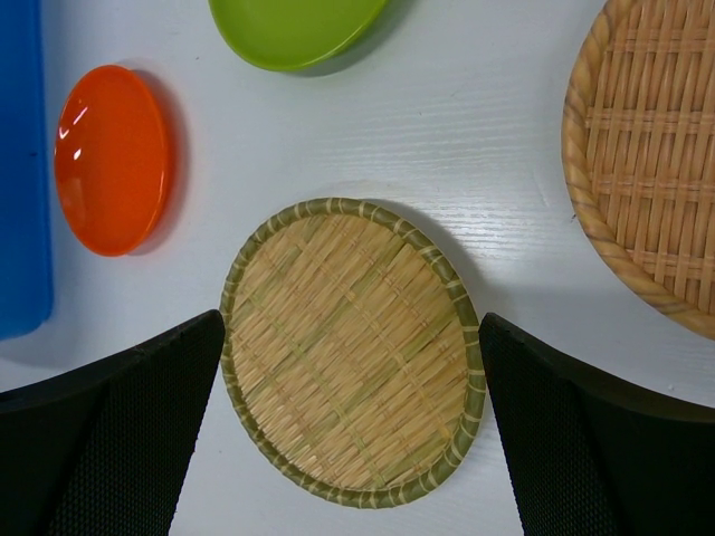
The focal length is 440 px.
1. What's the range from the camera to the tan woven plate at column 352, row 414 in millimetres? Just the number.
259
2. How far away from the viewer does the spot at column 604, row 516 sit in millimetres? Just the number.
72
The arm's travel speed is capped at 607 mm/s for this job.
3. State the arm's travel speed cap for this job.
The arm's travel speed is capped at 607 mm/s.
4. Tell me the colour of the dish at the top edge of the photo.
The dish at the top edge is bright green.
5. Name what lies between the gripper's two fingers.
A shallow woven tray
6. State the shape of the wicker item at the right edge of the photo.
Round
